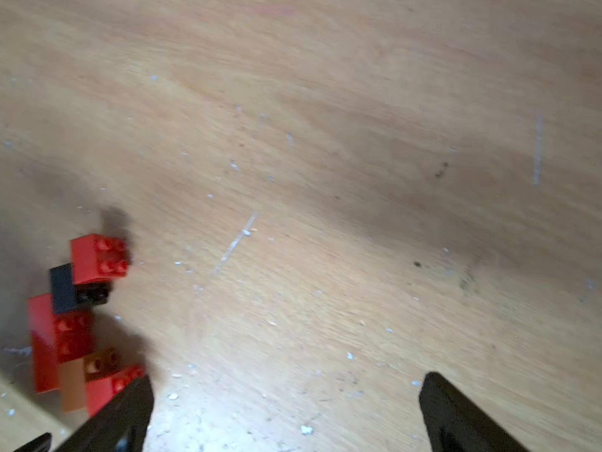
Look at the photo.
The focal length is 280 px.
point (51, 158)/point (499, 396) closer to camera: Point (499, 396).
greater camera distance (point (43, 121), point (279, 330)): Point (43, 121).
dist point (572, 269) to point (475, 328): 7.7 cm.
